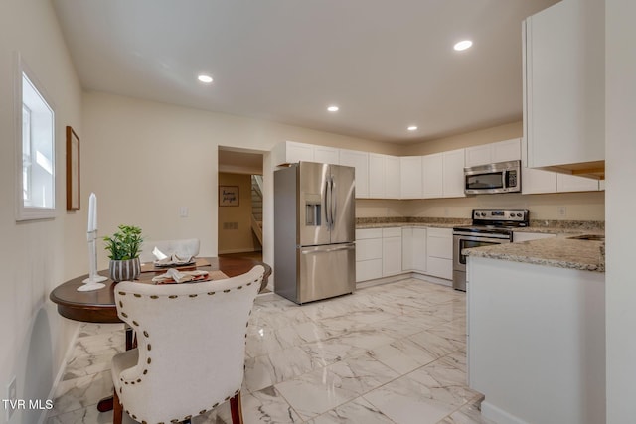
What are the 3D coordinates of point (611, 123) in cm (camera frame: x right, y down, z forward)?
(111, -33, 112)

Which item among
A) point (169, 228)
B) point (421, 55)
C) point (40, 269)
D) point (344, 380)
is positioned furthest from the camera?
point (169, 228)

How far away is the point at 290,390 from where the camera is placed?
1917 millimetres

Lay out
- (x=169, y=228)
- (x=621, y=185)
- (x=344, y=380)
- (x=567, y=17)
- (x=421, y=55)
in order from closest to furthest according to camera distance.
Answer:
(x=621, y=185) < (x=567, y=17) < (x=344, y=380) < (x=421, y=55) < (x=169, y=228)

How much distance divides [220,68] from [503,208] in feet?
13.6

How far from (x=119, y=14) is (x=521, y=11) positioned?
2.56 metres

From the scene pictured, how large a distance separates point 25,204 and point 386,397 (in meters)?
2.28

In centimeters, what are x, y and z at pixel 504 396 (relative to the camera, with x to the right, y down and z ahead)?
(102, 101, 162)

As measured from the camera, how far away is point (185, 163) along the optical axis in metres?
3.58

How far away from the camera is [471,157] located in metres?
4.37

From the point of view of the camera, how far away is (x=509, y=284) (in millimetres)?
1589

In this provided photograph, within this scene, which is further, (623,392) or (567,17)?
(567,17)

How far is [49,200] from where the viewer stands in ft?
6.08

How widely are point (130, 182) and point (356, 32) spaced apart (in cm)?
279

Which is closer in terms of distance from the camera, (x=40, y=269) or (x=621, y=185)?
(x=621, y=185)

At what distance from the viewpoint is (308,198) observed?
365cm

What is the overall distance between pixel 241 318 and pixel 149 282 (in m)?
0.66

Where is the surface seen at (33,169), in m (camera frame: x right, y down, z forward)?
(-1.58, -0.24, 1.64)

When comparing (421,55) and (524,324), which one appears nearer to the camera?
(524,324)

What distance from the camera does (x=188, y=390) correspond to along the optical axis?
1229mm

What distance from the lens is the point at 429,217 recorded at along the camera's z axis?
536cm

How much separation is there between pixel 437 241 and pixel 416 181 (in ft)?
3.64

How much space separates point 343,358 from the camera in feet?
7.62
